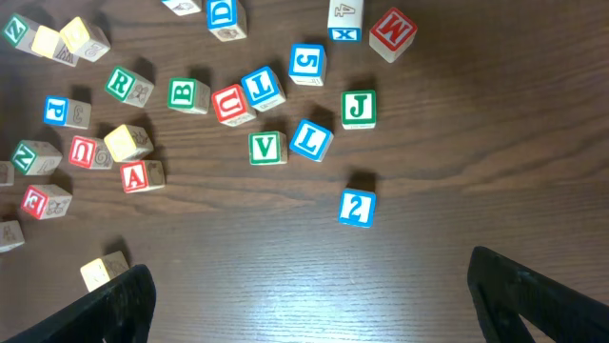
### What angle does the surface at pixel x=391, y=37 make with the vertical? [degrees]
88°

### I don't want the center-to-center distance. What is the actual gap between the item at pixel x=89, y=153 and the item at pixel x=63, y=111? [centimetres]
1.7 cm

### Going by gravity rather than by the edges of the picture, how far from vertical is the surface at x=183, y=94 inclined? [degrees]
90°

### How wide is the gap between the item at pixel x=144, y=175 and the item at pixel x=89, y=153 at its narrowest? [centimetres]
3.5 cm

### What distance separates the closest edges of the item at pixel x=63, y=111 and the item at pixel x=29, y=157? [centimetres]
3.1 cm

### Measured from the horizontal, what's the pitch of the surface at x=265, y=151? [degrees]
0°

